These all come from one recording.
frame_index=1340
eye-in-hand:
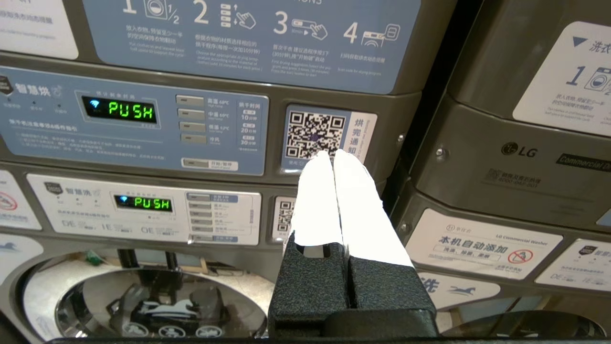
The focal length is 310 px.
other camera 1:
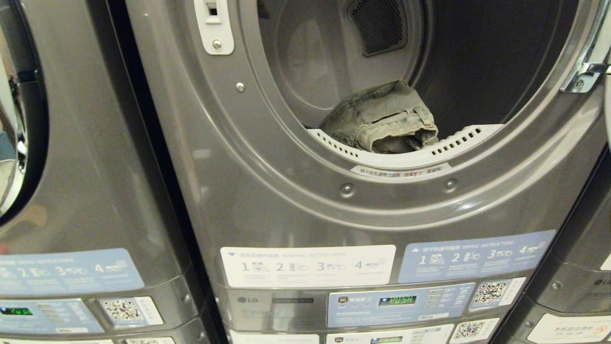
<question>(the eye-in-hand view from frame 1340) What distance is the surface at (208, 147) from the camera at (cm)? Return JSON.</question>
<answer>{"estimate_cm": 34.8}</answer>
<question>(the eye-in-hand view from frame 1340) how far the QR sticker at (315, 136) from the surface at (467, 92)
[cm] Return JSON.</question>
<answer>{"estimate_cm": 17.0}</answer>
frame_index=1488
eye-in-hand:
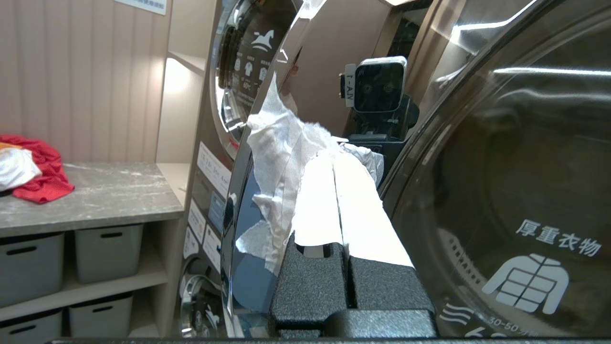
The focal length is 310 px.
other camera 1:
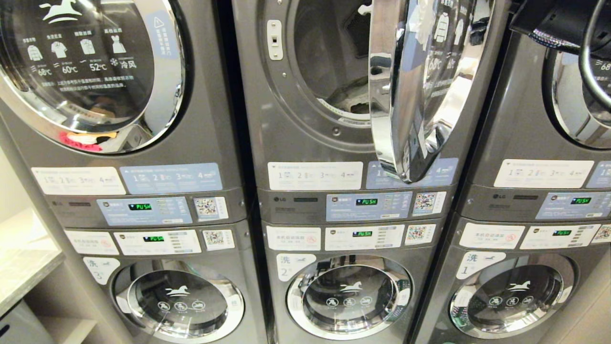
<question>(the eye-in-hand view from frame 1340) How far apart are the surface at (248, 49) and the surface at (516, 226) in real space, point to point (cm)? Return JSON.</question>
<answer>{"estimate_cm": 40.9}</answer>
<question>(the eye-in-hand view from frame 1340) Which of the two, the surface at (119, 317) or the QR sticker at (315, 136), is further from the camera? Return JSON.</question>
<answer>{"estimate": "surface at (119, 317)"}</answer>
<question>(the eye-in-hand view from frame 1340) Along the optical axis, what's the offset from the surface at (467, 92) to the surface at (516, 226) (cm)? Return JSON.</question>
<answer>{"estimate_cm": 8.9}</answer>
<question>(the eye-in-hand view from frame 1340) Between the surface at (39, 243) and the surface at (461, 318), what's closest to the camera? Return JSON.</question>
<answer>{"estimate": "surface at (39, 243)"}</answer>
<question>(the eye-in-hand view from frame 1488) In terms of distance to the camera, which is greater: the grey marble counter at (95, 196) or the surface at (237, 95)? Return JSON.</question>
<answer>{"estimate": "grey marble counter at (95, 196)"}</answer>
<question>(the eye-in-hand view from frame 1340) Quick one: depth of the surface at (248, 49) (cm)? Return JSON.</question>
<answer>{"estimate_cm": 28.3}</answer>
